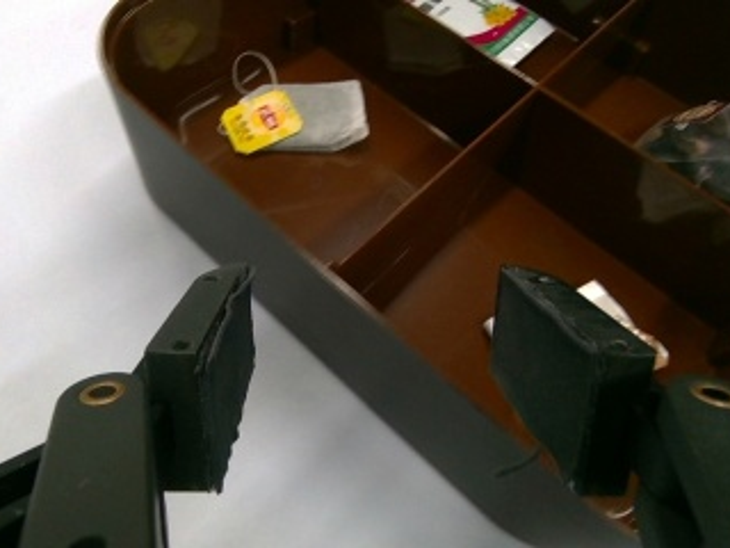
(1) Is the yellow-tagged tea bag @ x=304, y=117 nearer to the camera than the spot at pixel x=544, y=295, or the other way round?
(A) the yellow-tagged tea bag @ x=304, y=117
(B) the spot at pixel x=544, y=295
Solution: B
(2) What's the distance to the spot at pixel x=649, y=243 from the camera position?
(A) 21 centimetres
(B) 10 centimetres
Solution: A
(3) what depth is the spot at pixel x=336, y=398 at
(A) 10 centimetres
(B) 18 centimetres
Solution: B
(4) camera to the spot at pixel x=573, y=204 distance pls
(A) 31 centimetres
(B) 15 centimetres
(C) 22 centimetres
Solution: C
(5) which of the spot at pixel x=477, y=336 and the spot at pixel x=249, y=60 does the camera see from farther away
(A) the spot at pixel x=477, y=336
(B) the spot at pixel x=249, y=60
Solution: B
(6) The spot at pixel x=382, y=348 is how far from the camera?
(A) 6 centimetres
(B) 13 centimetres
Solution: B
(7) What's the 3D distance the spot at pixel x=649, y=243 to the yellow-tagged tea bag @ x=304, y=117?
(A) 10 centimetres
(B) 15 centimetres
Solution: B
